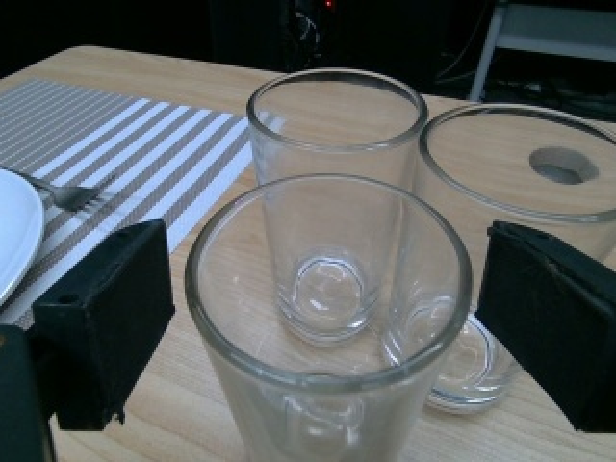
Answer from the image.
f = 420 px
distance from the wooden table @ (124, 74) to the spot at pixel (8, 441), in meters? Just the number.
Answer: 0.477
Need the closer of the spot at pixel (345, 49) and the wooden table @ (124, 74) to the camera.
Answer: wooden table @ (124, 74)
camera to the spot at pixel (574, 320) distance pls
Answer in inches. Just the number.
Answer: 2.9
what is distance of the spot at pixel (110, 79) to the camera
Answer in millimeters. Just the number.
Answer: 435
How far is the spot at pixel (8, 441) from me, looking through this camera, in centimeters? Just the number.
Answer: 4.4
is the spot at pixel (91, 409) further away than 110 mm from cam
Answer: no
